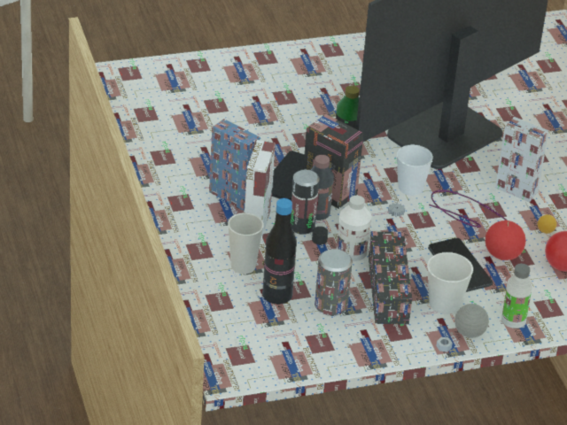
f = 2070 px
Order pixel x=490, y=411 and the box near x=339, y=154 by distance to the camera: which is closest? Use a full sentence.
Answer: Of pixel x=490, y=411 and the box near x=339, y=154, the lower depth value goes to the box near x=339, y=154.
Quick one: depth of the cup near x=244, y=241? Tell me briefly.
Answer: The depth of the cup near x=244, y=241 is 4.1 m.
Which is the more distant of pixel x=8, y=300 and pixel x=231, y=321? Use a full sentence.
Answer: From the camera's viewpoint, the farther of pixel x=8, y=300 and pixel x=231, y=321 is pixel x=8, y=300.
